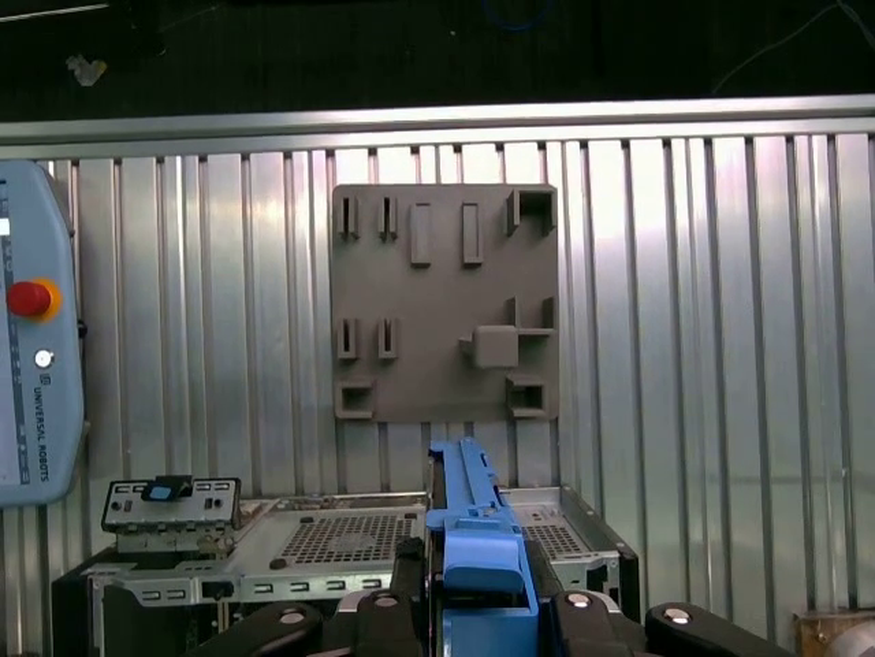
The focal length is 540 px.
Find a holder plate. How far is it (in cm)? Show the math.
Position in the image: (443, 303)
Edges: (444, 185), (444, 422)
Apparent size = 422 - 185 = 237 px
Actual size ~ 21.5 cm
Distance = focal length * actual size / apparent size = 540 * 21.5 / 237 = 49.0 cm
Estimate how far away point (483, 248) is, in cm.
49.2
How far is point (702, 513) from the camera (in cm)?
50.9
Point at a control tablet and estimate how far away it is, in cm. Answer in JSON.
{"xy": [36, 398], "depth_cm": 45.2}
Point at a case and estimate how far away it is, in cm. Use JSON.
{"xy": [343, 546], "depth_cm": 36.9}
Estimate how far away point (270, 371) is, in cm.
50.0
